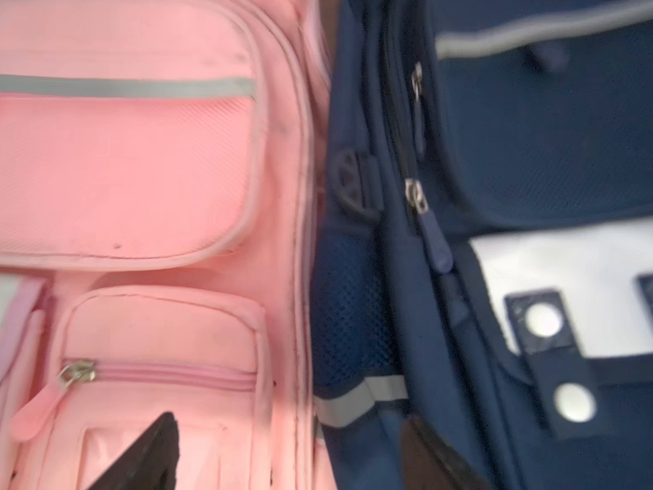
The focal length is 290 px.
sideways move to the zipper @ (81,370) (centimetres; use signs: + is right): -10.6
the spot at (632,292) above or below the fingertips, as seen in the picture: above
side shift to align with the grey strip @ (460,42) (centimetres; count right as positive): +10.4
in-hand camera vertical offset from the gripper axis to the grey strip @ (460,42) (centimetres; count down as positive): -10.9
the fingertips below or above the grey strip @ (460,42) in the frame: below
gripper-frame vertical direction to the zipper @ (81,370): down
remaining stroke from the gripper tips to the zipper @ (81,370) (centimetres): 4.1
